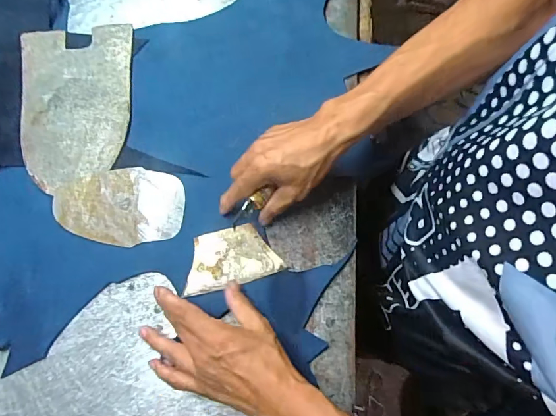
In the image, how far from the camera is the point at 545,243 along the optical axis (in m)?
0.259

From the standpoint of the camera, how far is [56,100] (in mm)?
522

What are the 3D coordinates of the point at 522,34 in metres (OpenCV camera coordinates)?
(0.212, -0.150, 0.346)

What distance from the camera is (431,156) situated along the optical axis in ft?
1.745

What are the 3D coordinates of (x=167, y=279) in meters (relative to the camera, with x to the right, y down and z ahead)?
(-0.124, 0.080, 0.448)

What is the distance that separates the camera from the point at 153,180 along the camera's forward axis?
1.579ft

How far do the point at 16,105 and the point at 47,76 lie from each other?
2.18 inches

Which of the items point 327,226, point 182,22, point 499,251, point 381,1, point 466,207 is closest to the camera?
point 499,251

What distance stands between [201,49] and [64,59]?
0.613ft

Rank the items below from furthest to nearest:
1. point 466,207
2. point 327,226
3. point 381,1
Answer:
point 381,1
point 327,226
point 466,207

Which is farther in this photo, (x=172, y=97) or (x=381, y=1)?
(x=381, y=1)

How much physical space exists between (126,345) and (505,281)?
36.4 centimetres

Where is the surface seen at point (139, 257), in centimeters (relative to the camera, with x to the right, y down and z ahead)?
(-15.7, 5.6, 45.4)

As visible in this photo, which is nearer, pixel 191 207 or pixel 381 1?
pixel 191 207

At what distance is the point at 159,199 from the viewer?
472 mm

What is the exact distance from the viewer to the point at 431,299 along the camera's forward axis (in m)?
0.387

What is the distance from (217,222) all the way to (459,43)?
0.304 m

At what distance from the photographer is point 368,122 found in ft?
1.254

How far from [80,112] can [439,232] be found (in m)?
0.454

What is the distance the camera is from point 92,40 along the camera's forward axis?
559mm

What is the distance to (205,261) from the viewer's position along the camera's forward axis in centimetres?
44.9

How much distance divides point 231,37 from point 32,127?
0.949ft

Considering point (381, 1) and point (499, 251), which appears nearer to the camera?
point (499, 251)
